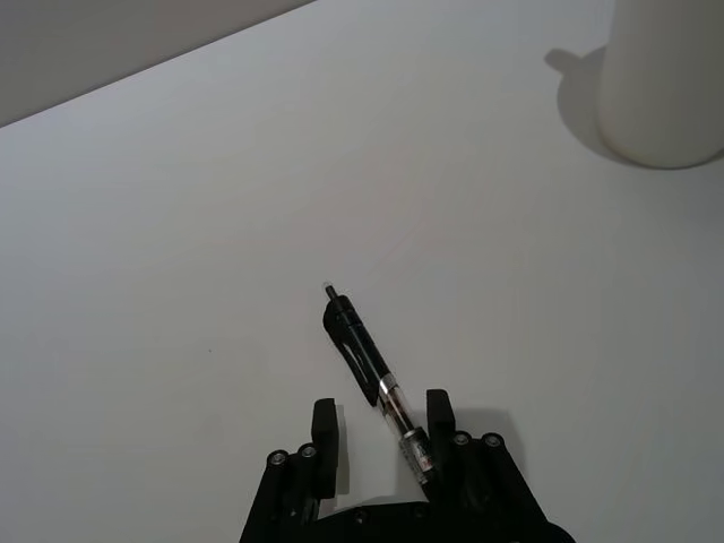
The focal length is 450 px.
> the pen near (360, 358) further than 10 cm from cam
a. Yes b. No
a
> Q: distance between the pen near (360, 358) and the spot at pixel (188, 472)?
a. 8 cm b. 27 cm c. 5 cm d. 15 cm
a
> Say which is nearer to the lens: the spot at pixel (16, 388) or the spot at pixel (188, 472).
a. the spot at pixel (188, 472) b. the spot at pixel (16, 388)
a
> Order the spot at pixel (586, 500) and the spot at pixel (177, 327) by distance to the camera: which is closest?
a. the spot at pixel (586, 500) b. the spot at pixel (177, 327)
a
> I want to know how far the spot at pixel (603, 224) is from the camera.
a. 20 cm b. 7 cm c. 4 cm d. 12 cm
a
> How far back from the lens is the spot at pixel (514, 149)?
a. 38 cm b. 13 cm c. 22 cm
c
